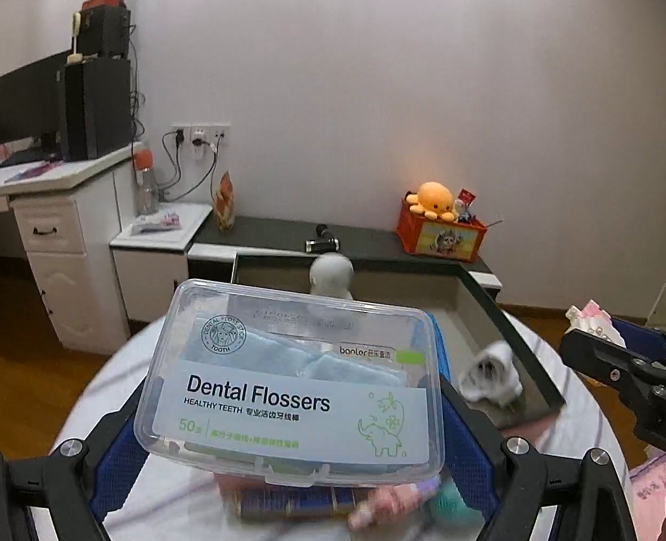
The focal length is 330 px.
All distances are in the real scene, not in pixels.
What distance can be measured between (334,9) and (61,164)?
1143 millimetres

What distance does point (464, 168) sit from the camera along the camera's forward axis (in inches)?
52.57

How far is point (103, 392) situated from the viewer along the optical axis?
0.220 metres

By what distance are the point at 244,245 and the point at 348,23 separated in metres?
0.948

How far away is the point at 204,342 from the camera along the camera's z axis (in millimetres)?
85

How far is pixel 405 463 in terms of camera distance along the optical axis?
0.076m

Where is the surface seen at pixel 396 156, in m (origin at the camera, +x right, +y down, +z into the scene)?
(0.270, -0.467, 1.295)

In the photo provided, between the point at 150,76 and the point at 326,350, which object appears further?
the point at 150,76

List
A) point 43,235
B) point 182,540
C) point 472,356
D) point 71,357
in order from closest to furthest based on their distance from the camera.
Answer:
point 182,540 → point 472,356 → point 43,235 → point 71,357

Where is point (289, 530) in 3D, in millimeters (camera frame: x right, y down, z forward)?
(-22, 168, 164)

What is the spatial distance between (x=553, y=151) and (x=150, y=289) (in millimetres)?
1895

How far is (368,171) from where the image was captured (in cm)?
132.1

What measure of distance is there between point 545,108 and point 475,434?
168.6 centimetres

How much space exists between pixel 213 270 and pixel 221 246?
0.092m

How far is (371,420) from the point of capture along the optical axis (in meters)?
0.082

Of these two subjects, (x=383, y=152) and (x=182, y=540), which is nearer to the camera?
(x=182, y=540)

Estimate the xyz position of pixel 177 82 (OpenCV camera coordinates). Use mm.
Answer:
(-589, -763, 1053)

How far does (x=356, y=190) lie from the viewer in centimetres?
135.5

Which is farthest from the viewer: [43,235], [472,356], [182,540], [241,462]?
[43,235]

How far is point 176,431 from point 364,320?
0.063 metres

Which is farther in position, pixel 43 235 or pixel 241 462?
pixel 43 235

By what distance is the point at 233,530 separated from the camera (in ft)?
0.510

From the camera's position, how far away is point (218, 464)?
0.224ft
